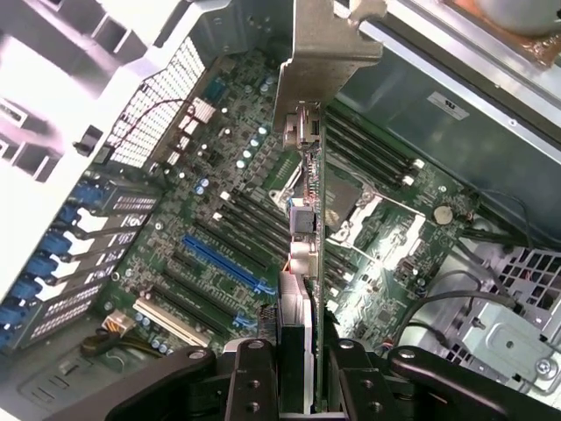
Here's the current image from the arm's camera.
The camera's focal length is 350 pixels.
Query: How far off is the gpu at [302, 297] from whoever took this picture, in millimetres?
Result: 128 millimetres
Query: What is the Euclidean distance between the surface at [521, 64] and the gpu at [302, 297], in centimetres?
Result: 42.2 centimetres
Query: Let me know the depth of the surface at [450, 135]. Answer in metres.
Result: 0.285 metres
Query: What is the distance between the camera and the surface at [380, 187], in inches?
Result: 14.2 inches
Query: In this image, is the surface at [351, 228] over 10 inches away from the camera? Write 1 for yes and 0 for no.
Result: 1
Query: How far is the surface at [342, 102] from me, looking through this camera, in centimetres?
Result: 35.8 centimetres
